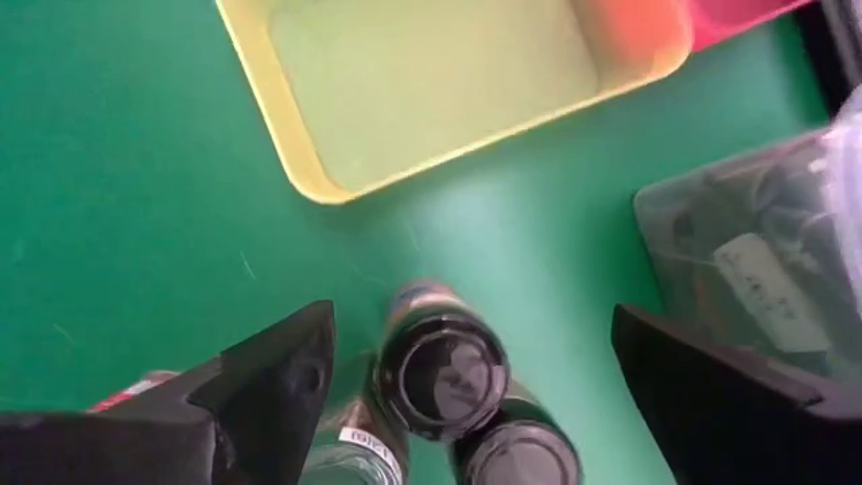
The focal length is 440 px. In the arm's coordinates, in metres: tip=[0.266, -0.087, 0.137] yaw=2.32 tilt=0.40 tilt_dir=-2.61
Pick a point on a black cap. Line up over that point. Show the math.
Black cap: at (445, 364)
Where the gripper would land: (454, 299)
Gap right in the image ≈ -0.005 m
Gap up in the image ≈ -0.020 m
Image right, in the arm's axes = (cos(yaw), sin(yaw)) = (cos(2.32), sin(2.32)) = (-0.681, 0.732)
Image up, in the arm's axes = (-sin(yaw), cos(yaw)) = (-0.732, -0.681)
Move = gap right × image right + gap up × image up = -0.005 × (-0.681, 0.732) + (-0.020) × (-0.732, -0.681) = (0.018, 0.010) m
Goal = tip + move = (0.266, -0.087) + (0.018, 0.010) = (0.284, -0.077) m
Length of the move = √(0.018² + 0.010²) = 0.021 m
Already lined up (within 0.02 m)? 0.021 ≥ 0.02, so no
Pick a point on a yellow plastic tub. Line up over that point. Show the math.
Yellow plastic tub: at (396, 81)
Where the gripper would land: (454, 299)
Gap right in the image ≈ -0.022 m
Gap up in the image ≈ 0.113 m
Image right, in the arm's axes = (cos(yaw), sin(yaw)) = (cos(2.32), sin(2.32)) = (-0.681, 0.732)
Image up, in the arm's axes = (-sin(yaw), cos(yaw)) = (-0.732, -0.681)
Move = gap right × image right + gap up × image up = -0.022 × (-0.681, 0.732) + 0.113 × (-0.732, -0.681) = (-0.068, -0.093) m
Goal = tip + move = (0.266, -0.087) + (-0.068, -0.093) = (0.198, -0.180) m
Length of the move = √((-0.068)² + (-0.093)²) = 0.115 m
Already lined up (within 0.02 m)? 0.115 ≥ 0.02, so no
